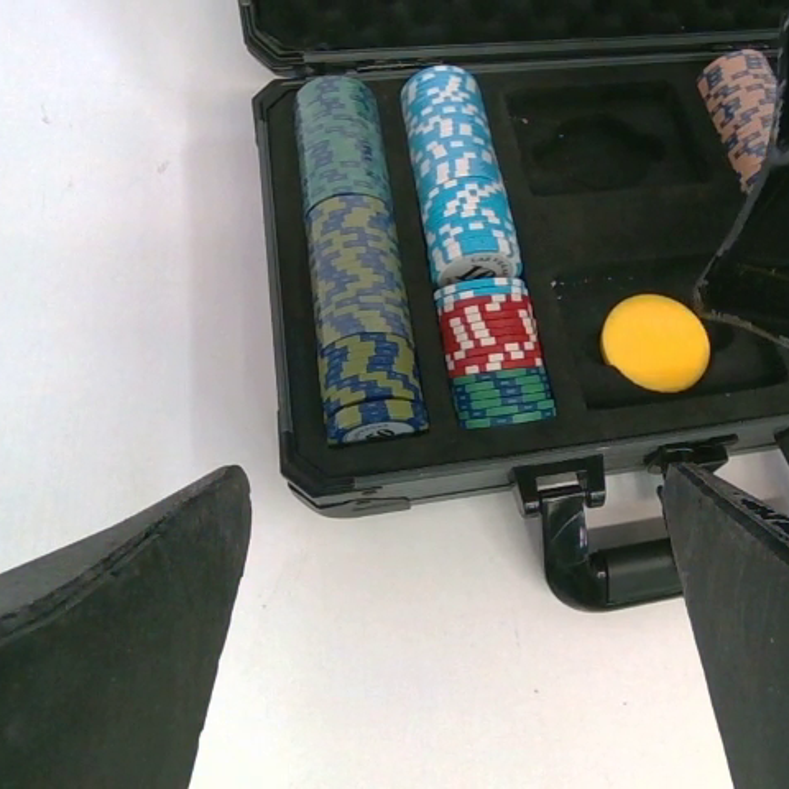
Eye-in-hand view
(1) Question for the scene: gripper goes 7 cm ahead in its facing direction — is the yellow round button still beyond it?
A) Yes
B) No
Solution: A
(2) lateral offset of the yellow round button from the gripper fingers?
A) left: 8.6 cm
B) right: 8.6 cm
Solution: B
